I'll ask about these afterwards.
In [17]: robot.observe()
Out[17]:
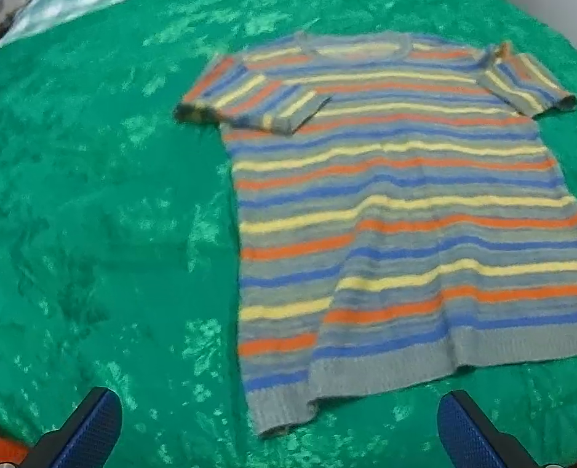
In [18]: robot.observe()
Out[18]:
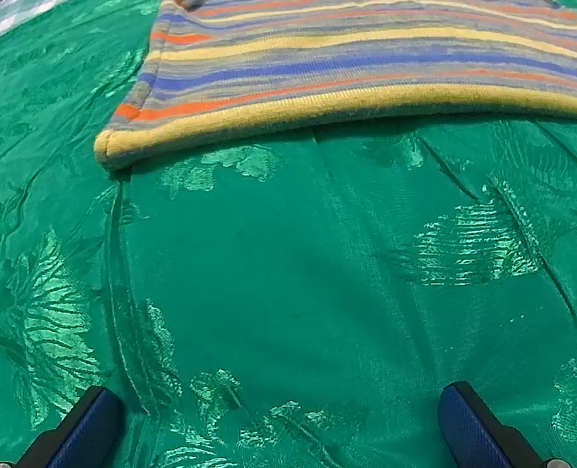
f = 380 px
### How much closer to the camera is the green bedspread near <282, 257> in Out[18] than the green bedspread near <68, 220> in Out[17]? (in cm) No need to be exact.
26 cm

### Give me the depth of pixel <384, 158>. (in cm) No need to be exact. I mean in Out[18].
13 cm

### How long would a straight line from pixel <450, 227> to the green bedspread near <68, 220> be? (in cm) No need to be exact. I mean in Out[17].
38 cm

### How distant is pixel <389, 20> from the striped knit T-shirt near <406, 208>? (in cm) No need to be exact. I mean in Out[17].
48 cm

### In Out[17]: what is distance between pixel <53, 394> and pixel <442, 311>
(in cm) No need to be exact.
32 cm

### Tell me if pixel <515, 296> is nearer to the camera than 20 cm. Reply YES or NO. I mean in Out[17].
NO

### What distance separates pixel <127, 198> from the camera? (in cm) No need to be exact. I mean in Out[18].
13 cm

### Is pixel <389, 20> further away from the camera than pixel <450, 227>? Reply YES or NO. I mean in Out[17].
YES

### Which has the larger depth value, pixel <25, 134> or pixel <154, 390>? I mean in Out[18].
pixel <25, 134>

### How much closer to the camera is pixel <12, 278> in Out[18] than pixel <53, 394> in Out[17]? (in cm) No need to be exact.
13 cm

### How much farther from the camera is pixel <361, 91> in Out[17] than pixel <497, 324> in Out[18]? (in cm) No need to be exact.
36 cm

